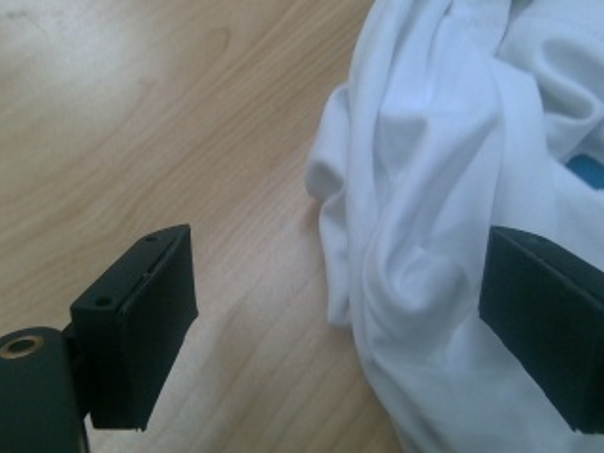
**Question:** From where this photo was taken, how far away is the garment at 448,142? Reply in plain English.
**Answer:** I'd say 93 mm.

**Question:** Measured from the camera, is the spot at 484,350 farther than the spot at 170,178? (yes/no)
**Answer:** No

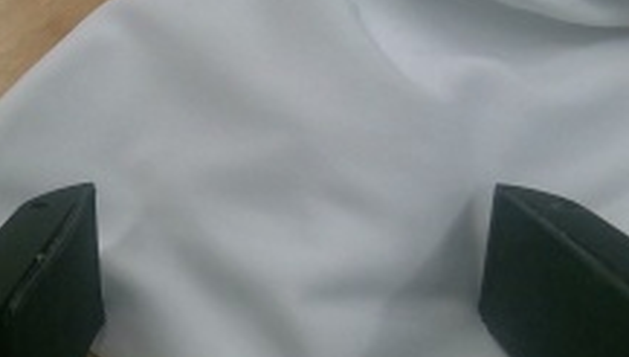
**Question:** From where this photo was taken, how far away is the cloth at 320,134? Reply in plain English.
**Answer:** I'd say 103 mm.

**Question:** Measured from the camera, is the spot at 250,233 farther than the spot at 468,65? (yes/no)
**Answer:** No

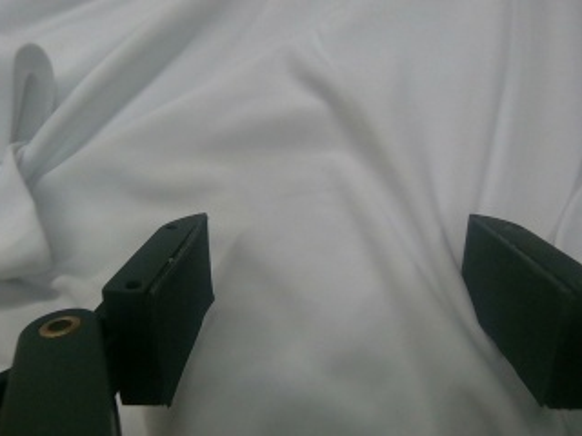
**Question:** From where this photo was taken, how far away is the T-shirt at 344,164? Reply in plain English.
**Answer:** I'd say 125 mm.

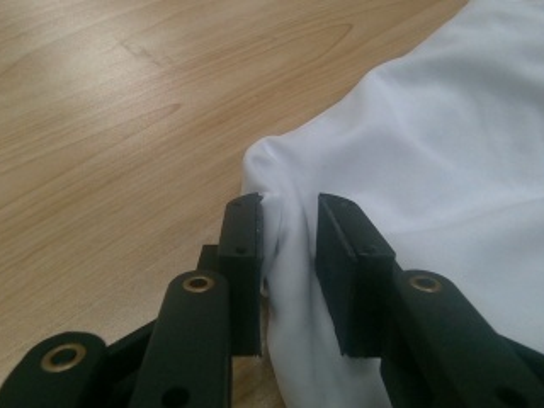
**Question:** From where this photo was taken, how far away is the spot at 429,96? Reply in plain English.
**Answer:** I'd say 154 mm.

